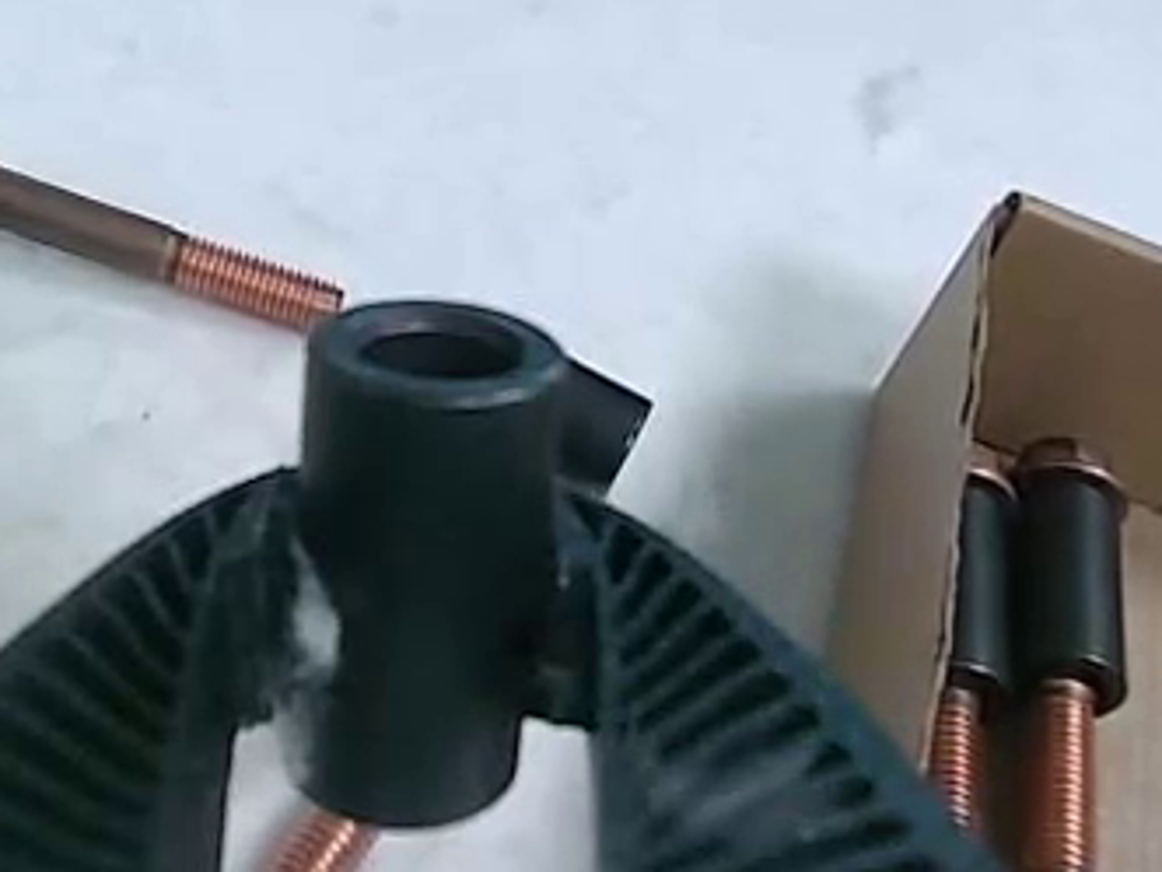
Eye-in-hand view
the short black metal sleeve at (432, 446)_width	1.9 centimeters
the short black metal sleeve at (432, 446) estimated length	4.3 centimeters
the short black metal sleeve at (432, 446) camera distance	11.7 centimeters
